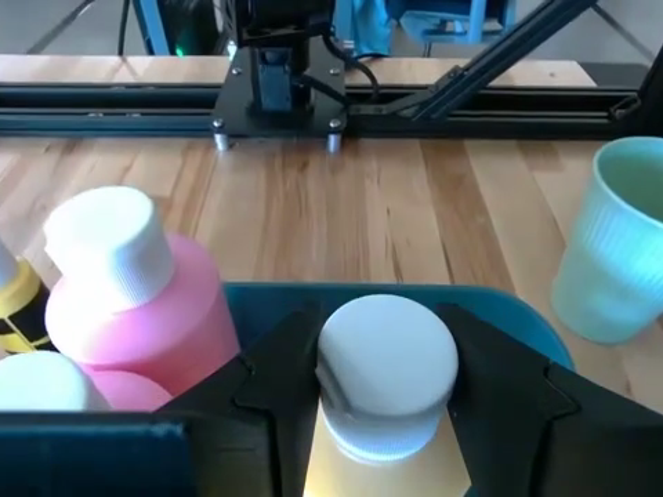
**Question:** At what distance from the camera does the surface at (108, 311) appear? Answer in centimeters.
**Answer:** Roughly 11.6 centimeters.

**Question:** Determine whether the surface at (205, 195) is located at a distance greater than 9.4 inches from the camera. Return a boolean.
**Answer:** True

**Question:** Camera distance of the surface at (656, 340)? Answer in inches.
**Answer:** Roughly 10.9 inches.

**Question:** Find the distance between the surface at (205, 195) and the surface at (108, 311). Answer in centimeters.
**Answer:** Roughly 27.4 centimeters.

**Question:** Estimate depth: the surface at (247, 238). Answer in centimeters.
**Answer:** Roughly 34.3 centimeters.

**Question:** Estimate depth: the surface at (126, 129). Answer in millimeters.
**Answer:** Roughly 437 millimeters.

